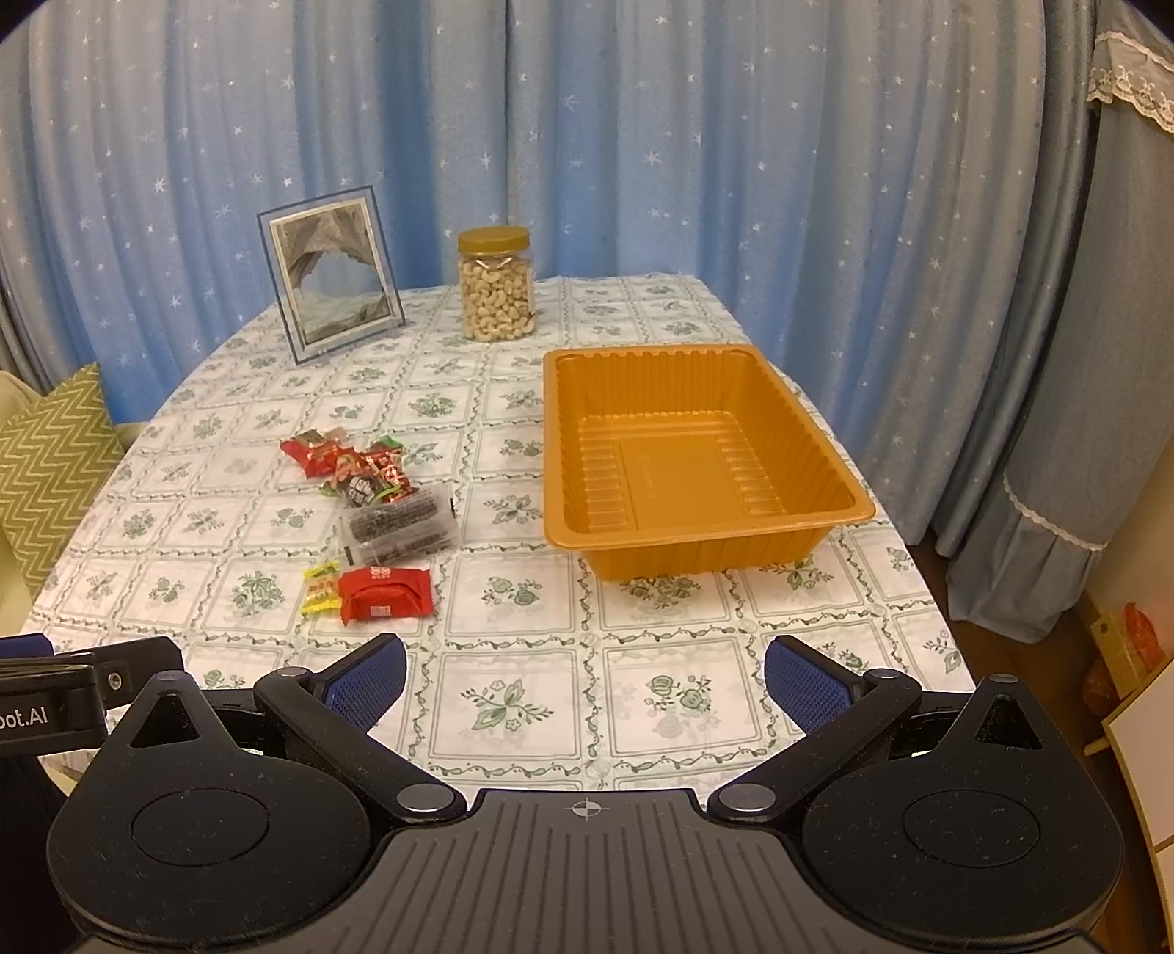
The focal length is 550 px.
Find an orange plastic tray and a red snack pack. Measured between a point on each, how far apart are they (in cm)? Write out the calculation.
Orange plastic tray: pixel (687, 459), depth: about 48.6 cm
Red snack pack: pixel (368, 591), depth: about 34.2 cm
Difference in the image plane: about 25.4 cm
Depth difference = 48.6 - 34.2 = 14.4 cm
Distance = sqrt(difference in the image plane^2 + depth difference^2) = sqrt(25.4^2 + 14.4^2) = 29.2 cm
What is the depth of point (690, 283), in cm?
86.2
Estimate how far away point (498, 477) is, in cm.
47.0
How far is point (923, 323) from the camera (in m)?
1.07
